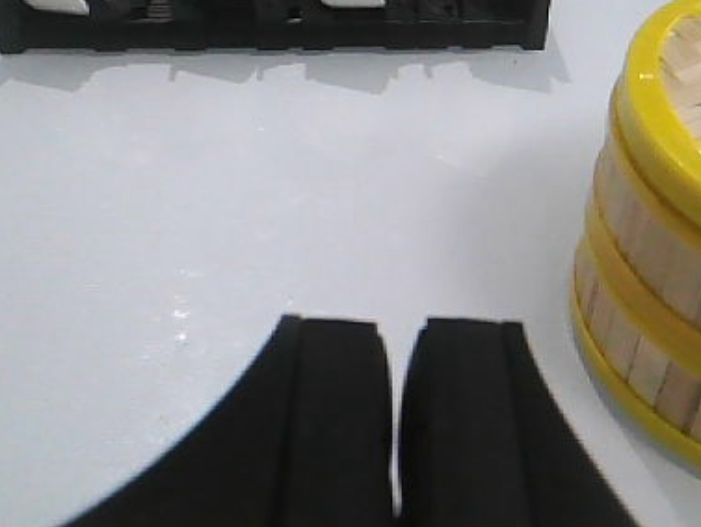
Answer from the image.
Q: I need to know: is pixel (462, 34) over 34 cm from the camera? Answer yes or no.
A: yes
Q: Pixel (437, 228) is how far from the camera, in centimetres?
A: 53.7 cm
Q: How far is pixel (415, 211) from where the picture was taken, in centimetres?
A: 54.8 cm
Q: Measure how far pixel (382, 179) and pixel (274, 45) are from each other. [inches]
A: 6.6 in
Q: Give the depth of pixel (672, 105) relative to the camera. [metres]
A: 0.371 m
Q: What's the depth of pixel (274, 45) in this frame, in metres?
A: 0.672 m
